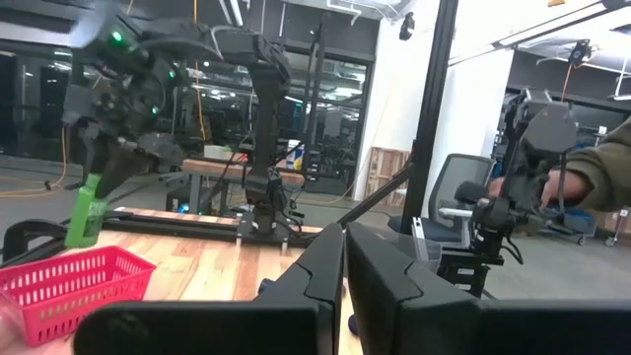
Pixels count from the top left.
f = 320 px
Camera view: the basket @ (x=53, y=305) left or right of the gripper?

left

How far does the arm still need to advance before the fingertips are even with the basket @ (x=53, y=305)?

about 7.1 in

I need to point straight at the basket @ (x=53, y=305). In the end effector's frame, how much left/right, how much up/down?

left: 11.8 in, down: 7.5 in

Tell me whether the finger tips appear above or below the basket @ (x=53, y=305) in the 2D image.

above

